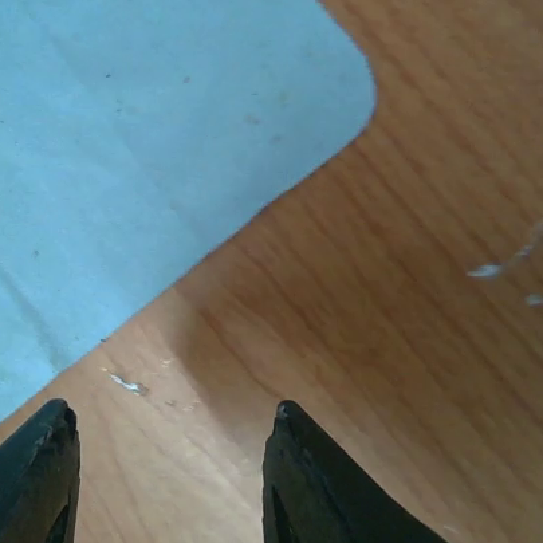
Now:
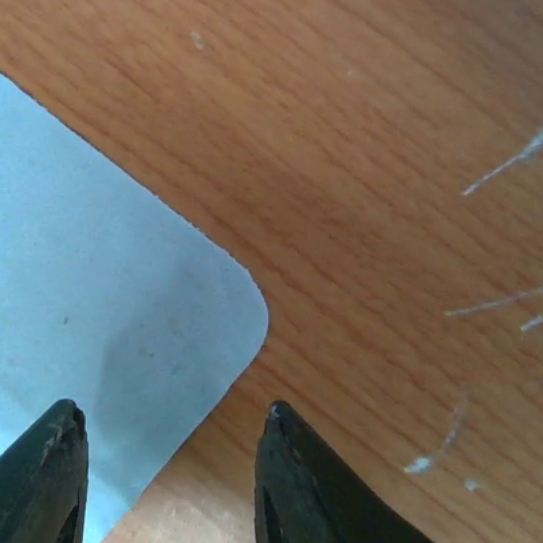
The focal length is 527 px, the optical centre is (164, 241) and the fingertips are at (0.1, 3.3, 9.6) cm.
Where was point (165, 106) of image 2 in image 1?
out of view
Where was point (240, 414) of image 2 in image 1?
[326, 196]
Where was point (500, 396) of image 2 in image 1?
out of view
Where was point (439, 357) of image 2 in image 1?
[534, 170]
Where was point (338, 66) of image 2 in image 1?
out of view
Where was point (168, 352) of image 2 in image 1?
[272, 123]
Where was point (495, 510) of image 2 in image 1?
out of view
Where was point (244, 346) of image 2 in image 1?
[344, 129]
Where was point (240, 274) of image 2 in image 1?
[357, 60]
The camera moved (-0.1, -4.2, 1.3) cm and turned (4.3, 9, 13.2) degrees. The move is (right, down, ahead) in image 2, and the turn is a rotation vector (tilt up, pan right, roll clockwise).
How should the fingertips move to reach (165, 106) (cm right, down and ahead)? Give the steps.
Same point in image 1: out of view, so can't triangulate
Estimated depth ~ 10.3 cm
Right of the camera = (x - centre x) * depth / focal length = (165 - 164) * 10.3 / 527 = 0.0 cm
Down from the camera = (y - centre y) * depth / focal length = (106 - 241) * 10.3 / 527 = -2.6 cm
Offset = (right, down, depth) - fingertips = (0.0, -2.6, 10.3) - (0.1, 3.3, 9.6) = (-0.1, -5.9, 0.7) cm
Would the fingertips close on that exact spot? no
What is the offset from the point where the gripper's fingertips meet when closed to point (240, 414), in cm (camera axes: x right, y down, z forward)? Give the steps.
Same point in image 1: (326, 196)
Lens distortion: small
Corrected for the turn = (326, 196) rotated by (-4.3, -9, -13.2) degrees = (230, 211)
Parallax in y = 211 - 414 = -203 px
Pixels from centre = 211 - 241 = -30 px
Depth = (focal length * move down - pixels from centre * move ahead) / parallax = (527 * (-4.2) - (-30) * 1.3) / (-203) = (-2213.4 - (-39)) / (-203) = -2174.4 / (-203) = 10.7 cm
Right of the camera = (x - centre x) * depth / focal length = (240 - 164) * 10.7 / 527 = 1.5 cm
Down from the camera = (y - centre y) * depth / focal length = (414 - 241) * 10.7 / 527 = 3.5 cm
Offset = (right, down, depth) - fingertips = (1.5, 3.5, 10.7) - (0.1, 3.3, 9.6) = (1.4, 0.2, 1.1) cm
Would the fingertips close on that exact spot? maybe
